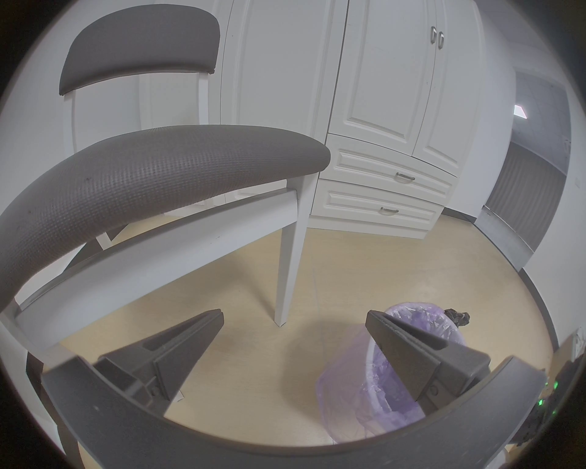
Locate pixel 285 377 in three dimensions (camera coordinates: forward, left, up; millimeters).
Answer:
(299, 17, -342)

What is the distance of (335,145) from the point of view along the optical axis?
21.21 inches

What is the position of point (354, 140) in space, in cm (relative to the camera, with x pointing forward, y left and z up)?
(52.3, -23.5, 36.2)

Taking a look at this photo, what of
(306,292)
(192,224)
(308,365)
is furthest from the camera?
(306,292)

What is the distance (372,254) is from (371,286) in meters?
0.20

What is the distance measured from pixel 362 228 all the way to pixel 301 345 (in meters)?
0.65

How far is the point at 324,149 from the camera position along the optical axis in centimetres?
13.2

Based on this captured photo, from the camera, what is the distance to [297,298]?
486 millimetres

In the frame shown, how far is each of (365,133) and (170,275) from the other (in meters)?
0.69

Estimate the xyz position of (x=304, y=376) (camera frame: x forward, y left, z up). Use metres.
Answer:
(0.306, -0.028, -0.344)

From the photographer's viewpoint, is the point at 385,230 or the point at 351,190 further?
the point at 385,230

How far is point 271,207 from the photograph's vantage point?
154 millimetres

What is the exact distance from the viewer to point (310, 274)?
22.53 inches

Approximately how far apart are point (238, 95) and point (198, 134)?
58.1cm

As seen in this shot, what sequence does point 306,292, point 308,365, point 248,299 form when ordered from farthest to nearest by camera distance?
point 306,292 > point 248,299 > point 308,365

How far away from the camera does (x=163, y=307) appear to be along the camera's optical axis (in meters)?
0.38

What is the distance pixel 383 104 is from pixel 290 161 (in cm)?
64.9

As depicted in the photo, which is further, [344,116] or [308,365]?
[344,116]

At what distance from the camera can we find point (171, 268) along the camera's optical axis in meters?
0.10

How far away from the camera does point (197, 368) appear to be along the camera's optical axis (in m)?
0.28

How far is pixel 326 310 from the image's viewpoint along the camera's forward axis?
0.46m

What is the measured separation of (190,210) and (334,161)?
726mm

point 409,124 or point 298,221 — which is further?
point 409,124
